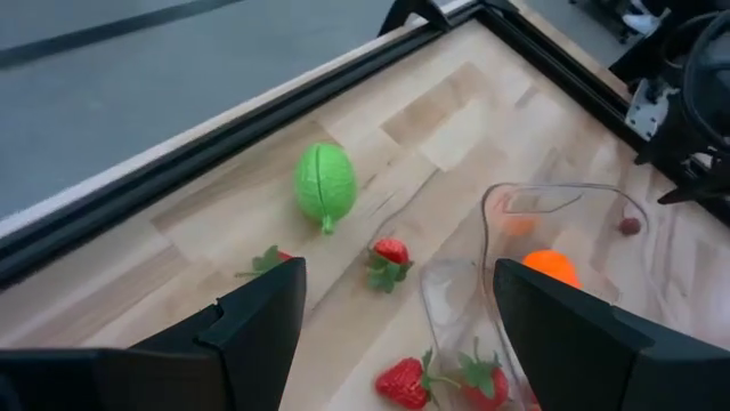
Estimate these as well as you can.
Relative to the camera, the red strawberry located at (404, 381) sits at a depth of 241 millimetres.
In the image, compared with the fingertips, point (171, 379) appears lower.
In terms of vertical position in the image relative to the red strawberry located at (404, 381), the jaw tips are further up.
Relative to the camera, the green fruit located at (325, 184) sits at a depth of 276 millimetres.
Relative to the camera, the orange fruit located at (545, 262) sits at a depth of 326 millimetres.
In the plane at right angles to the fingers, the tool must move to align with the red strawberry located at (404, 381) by 13 millimetres to the right and 133 millimetres down.
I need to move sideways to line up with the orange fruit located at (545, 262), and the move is 146 millimetres to the right.
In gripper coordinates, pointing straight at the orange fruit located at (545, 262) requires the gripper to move down.
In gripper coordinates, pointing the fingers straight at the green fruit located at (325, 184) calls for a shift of 43 millimetres to the left and 22 millimetres down.
